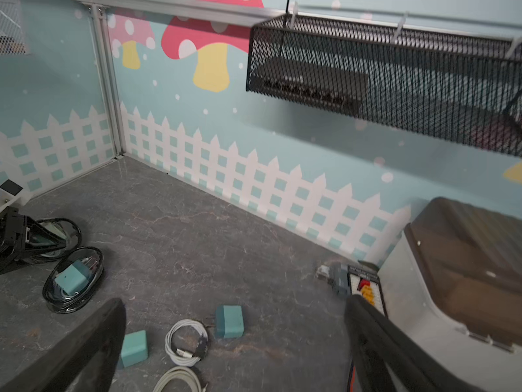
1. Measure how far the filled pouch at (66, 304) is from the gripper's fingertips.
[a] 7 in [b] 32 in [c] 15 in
[c]
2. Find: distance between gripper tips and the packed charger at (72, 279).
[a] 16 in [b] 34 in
[a]
